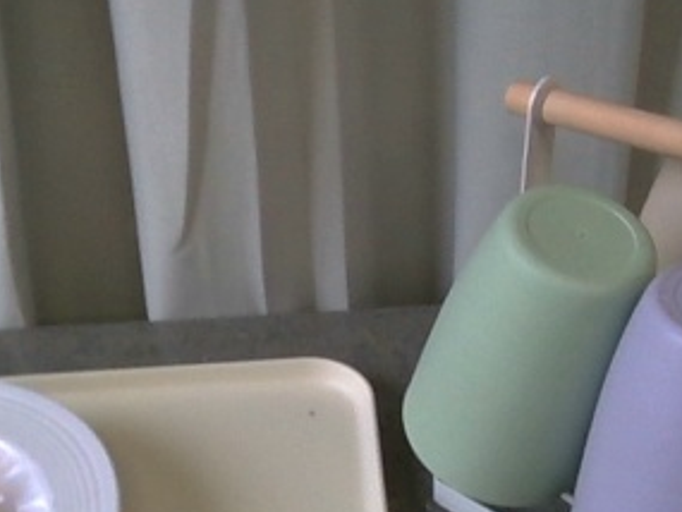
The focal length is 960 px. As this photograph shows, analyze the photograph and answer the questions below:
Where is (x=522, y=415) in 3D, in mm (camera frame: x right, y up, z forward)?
(62, -55, 324)

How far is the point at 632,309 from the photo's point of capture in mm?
297

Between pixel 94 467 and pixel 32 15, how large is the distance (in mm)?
230

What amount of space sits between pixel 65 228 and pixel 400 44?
0.216 metres

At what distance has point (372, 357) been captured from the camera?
20.86 inches

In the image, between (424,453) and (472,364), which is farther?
(424,453)

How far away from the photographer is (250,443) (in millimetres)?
468

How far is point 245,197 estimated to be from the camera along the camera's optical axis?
1.713ft

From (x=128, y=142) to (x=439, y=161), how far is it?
0.555 ft

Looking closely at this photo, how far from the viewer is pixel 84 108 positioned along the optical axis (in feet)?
1.693

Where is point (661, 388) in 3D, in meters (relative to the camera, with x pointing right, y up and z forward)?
(0.092, -0.038, 0.271)

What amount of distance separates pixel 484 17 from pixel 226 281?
205 mm

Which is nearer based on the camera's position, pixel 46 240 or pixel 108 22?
pixel 108 22

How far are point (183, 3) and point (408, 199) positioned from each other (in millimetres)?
169

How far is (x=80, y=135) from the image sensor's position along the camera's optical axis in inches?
20.62

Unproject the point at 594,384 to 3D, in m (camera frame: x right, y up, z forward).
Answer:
(0.083, -0.042, 0.309)

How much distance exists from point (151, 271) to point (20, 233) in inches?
3.00

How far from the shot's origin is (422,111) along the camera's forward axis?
0.524 meters

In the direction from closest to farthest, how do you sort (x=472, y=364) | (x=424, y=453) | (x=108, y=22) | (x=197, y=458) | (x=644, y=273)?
(x=644, y=273) < (x=472, y=364) < (x=424, y=453) < (x=197, y=458) < (x=108, y=22)

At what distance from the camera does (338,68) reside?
0.496 m

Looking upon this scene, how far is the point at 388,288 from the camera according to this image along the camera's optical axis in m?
0.579

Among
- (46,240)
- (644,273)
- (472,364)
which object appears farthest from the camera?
(46,240)

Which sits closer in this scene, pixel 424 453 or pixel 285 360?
pixel 424 453
